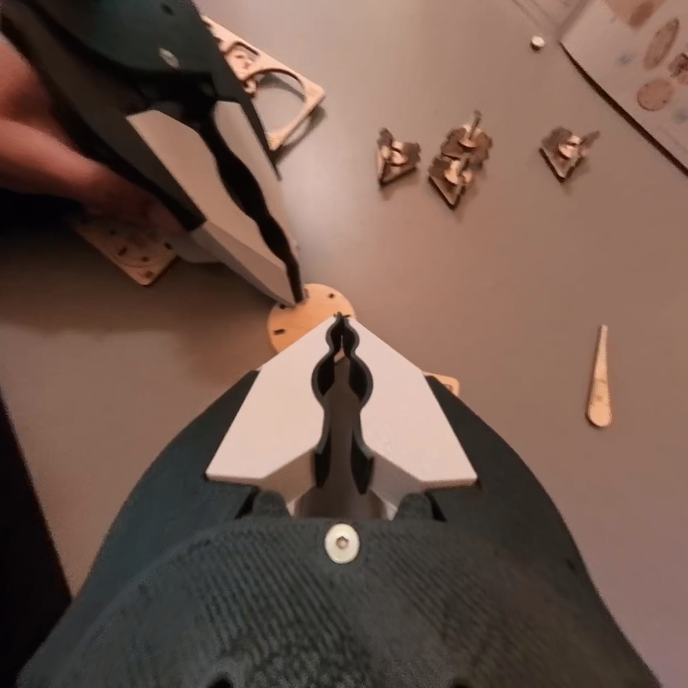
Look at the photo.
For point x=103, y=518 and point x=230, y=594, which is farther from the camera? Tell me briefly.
Point x=103, y=518 is farther.
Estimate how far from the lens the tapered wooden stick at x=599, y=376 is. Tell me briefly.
It's roughly 16.7 cm from the lens.
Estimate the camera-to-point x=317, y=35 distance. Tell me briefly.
It's roughly 22.1 cm from the lens.
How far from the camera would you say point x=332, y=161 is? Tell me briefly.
20.0 cm.
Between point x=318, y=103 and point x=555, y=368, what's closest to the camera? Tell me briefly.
The closer one is point x=555, y=368.
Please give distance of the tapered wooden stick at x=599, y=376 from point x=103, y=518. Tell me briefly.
Just about 28.8 cm.
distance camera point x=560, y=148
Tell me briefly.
Close to 18.9 cm.
